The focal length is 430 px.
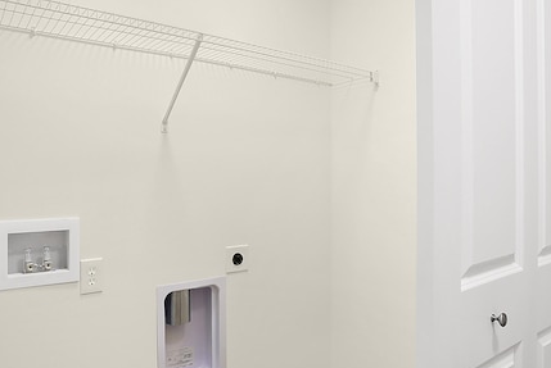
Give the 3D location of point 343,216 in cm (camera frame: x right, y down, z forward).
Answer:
(37, 18, 235)

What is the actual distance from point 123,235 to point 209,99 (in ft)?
2.33

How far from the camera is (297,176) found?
2.27 m

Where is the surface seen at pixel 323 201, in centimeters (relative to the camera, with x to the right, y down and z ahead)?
(26, 10, 239)

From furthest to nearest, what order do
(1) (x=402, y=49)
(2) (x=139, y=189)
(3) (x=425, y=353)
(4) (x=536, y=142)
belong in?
(1) (x=402, y=49), (2) (x=139, y=189), (4) (x=536, y=142), (3) (x=425, y=353)

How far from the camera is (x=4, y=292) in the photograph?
4.63 feet

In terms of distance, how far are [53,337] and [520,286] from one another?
4.95ft

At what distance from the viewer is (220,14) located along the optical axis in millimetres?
1990

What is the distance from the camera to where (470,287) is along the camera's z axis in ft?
3.09

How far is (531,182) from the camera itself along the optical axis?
1127mm

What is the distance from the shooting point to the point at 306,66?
2318 mm

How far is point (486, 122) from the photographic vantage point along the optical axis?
0.99 m

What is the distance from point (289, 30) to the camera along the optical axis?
225 cm

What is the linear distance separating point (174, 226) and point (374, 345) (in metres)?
1.18

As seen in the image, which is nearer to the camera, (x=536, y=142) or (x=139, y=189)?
(x=536, y=142)

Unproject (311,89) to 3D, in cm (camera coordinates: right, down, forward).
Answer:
(19, -50, 234)

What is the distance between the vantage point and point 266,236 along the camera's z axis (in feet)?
7.00

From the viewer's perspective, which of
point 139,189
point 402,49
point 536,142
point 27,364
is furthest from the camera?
point 402,49

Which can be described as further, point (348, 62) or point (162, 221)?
point (348, 62)

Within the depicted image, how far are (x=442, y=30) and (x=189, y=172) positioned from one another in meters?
1.23

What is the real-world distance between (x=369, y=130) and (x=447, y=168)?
4.42ft

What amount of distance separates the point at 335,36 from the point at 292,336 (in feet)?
5.34
